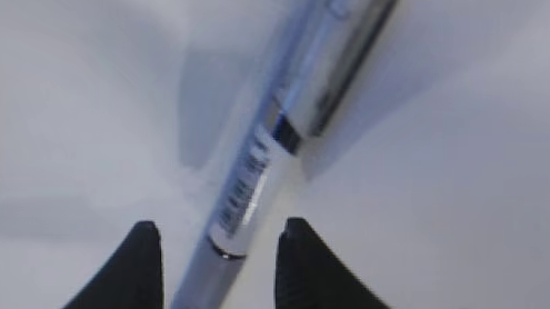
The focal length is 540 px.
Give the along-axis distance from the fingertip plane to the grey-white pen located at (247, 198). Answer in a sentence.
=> Along the tool axis, the grey-white pen located at (247, 198) sits beyond the tool tip by 1.1 centimetres.
